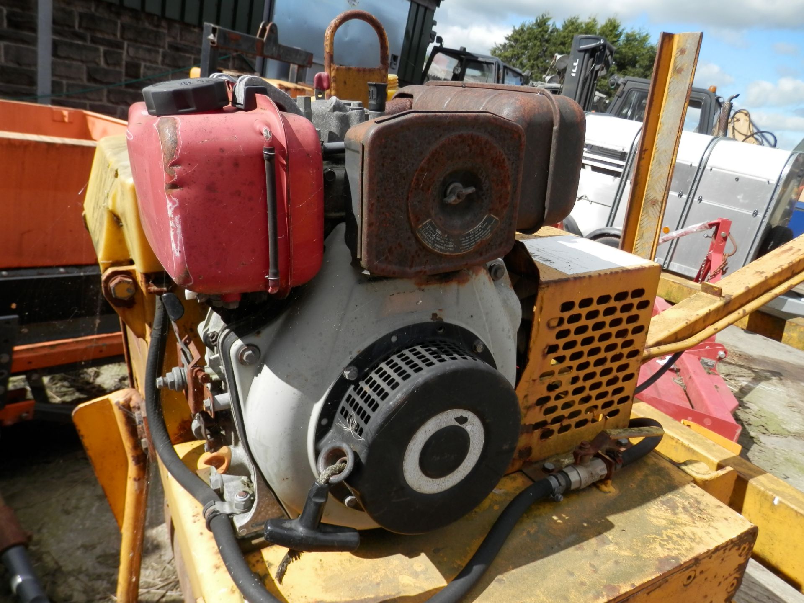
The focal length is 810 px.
### the depth at the silver engine casing? Report lengths in centimetres. Tell me briefly.
About 82.6 centimetres.

### Along the viewing direction, how far away is the engine recoil starter cover @ (427, 436)? Report lengths in centimetres. Tell me briefly.
It's roughly 80.6 centimetres from the lens.

### Depth reading at the fuel tank cap? Report lengths in centimetres. Tell me briefly.
It's roughly 77.1 centimetres from the lens.

### Point (463, 147): more than 200 centimetres from the lens or not? Return a boolean.
False

### Range to point (434, 446)? Report lengths in centimetres. Tell me briefly.
It's 81.6 centimetres away.

